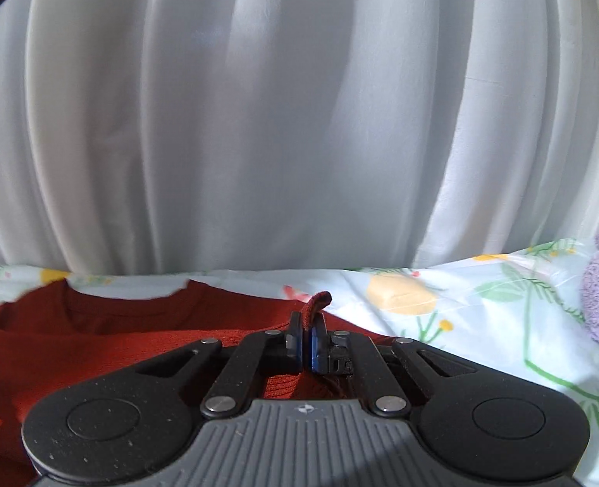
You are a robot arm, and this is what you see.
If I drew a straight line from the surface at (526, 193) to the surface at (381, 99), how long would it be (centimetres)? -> Estimated: 23.4 centimetres.
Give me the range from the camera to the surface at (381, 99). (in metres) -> That's 0.254 metres.
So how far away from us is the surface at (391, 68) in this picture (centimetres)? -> 23.5 centimetres from the camera.
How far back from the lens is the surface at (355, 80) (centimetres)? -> That's 24.5 centimetres.
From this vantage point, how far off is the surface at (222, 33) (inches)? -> Its depth is about 8.3 inches.
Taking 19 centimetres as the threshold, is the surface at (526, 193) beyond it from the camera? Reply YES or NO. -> YES
